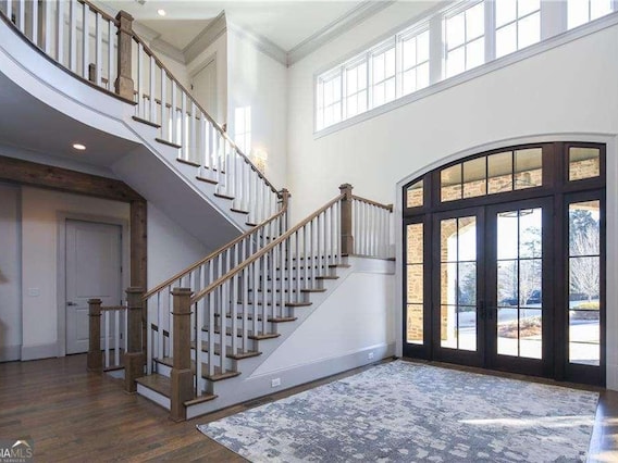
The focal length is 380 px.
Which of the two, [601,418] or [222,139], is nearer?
[601,418]

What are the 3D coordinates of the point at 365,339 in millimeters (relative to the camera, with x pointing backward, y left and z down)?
(-5310, -786, 1515)

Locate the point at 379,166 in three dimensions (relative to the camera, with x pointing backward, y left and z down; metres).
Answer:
(-6.40, -1.19, -1.09)

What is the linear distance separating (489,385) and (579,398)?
0.83 metres

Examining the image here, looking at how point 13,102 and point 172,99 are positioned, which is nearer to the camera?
point 13,102

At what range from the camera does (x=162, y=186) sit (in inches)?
209

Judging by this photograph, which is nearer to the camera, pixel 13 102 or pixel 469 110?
pixel 13 102

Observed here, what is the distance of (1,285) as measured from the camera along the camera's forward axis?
18.3 ft

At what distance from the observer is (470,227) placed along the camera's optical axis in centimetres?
527

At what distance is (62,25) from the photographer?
3775mm

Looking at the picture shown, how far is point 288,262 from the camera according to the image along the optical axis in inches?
173

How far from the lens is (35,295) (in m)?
5.77

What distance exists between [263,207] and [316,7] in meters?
3.75

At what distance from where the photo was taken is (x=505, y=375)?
4659 mm

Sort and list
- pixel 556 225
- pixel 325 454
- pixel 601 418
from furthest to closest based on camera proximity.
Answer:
pixel 556 225
pixel 601 418
pixel 325 454

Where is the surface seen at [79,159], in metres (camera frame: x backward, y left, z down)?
(-5.16, 3.09, -0.98)

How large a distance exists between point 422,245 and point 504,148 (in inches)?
67.9

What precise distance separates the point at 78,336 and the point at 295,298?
403 cm

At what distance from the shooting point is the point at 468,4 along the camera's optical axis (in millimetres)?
5483

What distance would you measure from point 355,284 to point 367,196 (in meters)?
1.90

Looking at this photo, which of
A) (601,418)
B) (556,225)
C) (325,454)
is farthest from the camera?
(556,225)

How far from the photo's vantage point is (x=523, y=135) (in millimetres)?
4800

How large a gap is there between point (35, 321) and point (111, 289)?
45.8 inches
